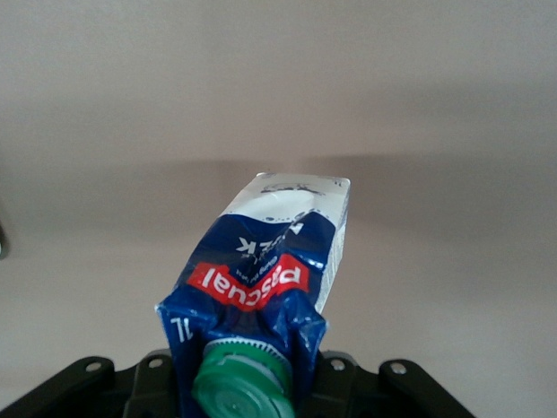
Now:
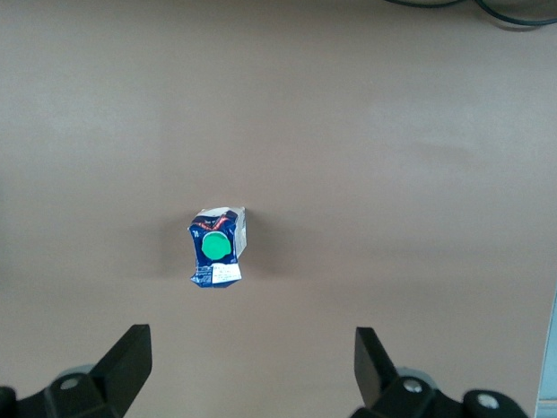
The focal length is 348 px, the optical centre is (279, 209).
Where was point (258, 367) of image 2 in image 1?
[361, 335]
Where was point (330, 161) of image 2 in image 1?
[510, 36]
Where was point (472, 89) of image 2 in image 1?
out of view
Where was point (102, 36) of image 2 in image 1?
out of view
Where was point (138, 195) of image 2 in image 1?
[180, 122]
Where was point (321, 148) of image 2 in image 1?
[496, 11]
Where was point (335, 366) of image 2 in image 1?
[463, 336]
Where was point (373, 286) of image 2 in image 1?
[542, 242]
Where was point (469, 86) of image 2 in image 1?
out of view
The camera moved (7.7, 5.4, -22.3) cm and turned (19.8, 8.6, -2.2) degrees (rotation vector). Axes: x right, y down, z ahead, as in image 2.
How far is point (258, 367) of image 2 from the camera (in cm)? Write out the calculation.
Same point in image 1: (361, 335)
Lens distortion: small
Without the rotation = (361, 335) rotated by (-19.8, -8.6, 2.2) degrees = (310, 495)
Shift in y = 495 - 367 = 128 px
Pixels from centre = 495 - 209 = 286 px
Depth = (focal length * move down - pixels from centre * move ahead) / shift = (348 * 5.4 - 286 * (-22.3)) / 128 = (1879.2 - (-6377.8)) / 128 = 8257 / 128 = 64.5 cm
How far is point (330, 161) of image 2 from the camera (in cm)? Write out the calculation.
Same point in image 1: (510, 36)
Lens distortion: small
Without the rotation = (510, 36) rotated by (-19.8, -8.6, 2.2) degrees = (428, 182)
Shift in x = 428 - 330 = 98 px
Pixels from centre = 428 - 279 = 149 px
Depth = (focal length * move right - pixels from centre * move ahead) / shift = (348 * 7.7 - 149 * (-22.3)) / 98 = (2679.6 - (-3322.7)) / 98 = 6002.3 / 98 = 61.2 cm
